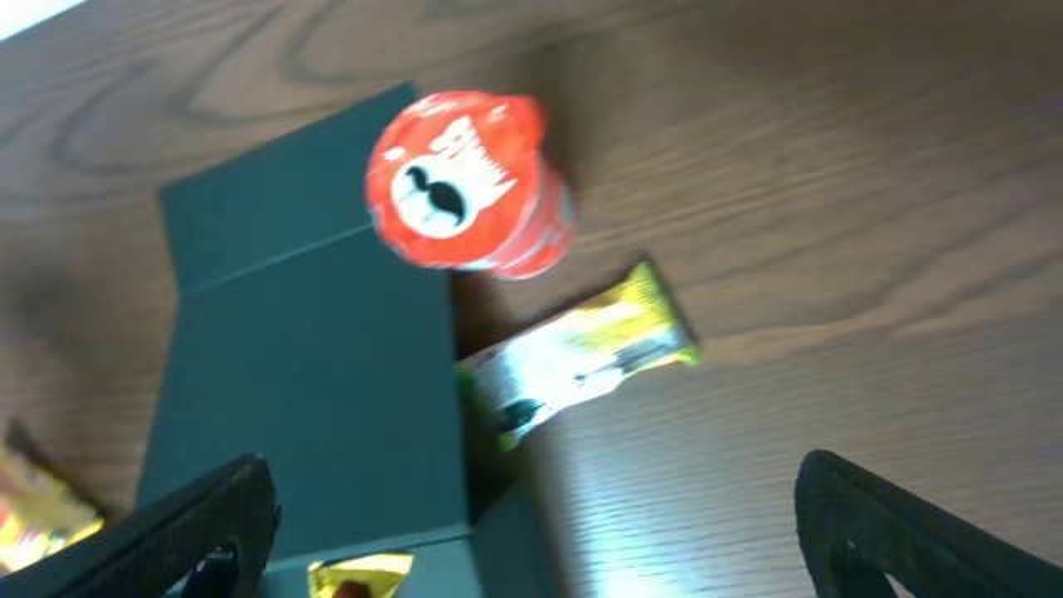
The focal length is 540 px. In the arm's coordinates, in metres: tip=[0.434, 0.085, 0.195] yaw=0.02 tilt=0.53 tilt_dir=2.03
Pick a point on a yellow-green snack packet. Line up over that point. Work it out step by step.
Yellow-green snack packet: at (562, 364)
Going straight down, the gripper lands at: (616, 383)
Error right in the picture ≈ -0.028 m
Error up in the picture ≈ 0.010 m
Picture right, in the arm's axes = (cos(yaw), sin(yaw)) = (cos(0.02), sin(0.02)) = (1.000, 0.020)
Picture up, in the arm's axes = (-sin(yaw), cos(yaw)) = (-0.020, 1.000)
Move = error right · picture right + error up · picture up = -0.028 · (1.000, 0.020) + 0.010 · (-0.020, 1.000) = (-0.028, 0.009) m
Target = tip + move = (0.434, 0.085) + (-0.028, 0.009) = (0.406, 0.094) m
Length of the move = √((-0.028)² + 0.009²) = 0.029 m
Lined up to begin with (within 0.02 m)? 0.029 ≥ 0.02, so no
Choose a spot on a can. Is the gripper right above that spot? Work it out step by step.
Can: at (467, 193)
Going straight down, the gripper lands at: (616, 383)
Error right in the picture ≈ -0.051 m
Error up in the picture ≈ 0.081 m
Picture right, in the arm's axes = (cos(yaw), sin(yaw)) = (cos(0.02), sin(0.02)) = (1.000, 0.020)
Picture up, in the arm's axes = (-sin(yaw), cos(yaw)) = (-0.020, 1.000)
Move = error right · picture right + error up · picture up = -0.051 · (1.000, 0.020) + 0.081 · (-0.020, 1.000) = (-0.053, 0.080) m
Target = tip + move = (0.434, 0.085) + (-0.053, 0.080) = (0.381, 0.165) m
Length of the move = √((-0.053)² + 0.080²) = 0.096 m
Lined up (within 0.02 m)? 0.096 ≥ 0.02, so no
